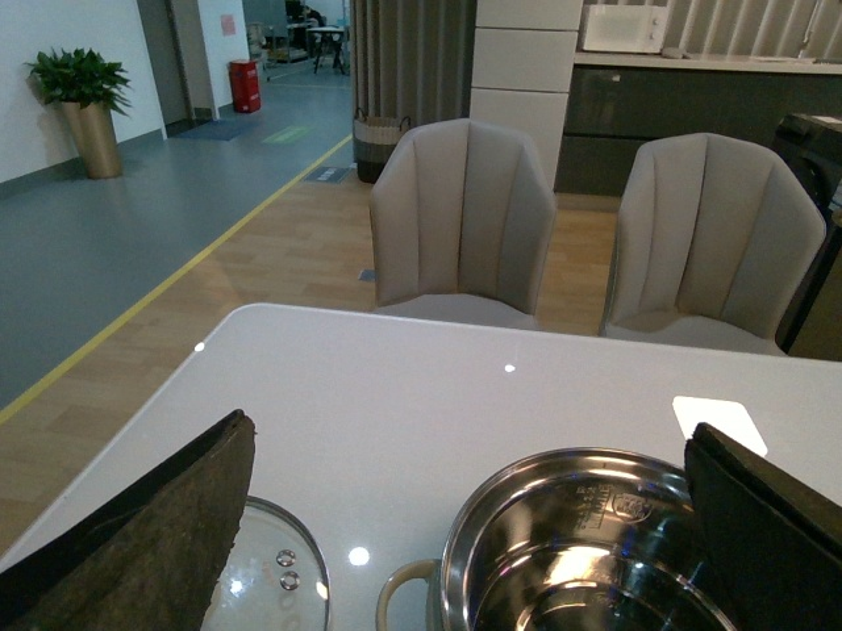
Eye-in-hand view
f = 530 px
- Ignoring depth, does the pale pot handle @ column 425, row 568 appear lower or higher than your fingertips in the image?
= lower
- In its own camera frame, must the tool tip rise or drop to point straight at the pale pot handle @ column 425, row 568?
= down
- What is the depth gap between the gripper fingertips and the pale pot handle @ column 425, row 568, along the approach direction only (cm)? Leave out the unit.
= 13.6
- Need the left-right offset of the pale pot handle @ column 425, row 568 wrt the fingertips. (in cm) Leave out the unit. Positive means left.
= +0.5
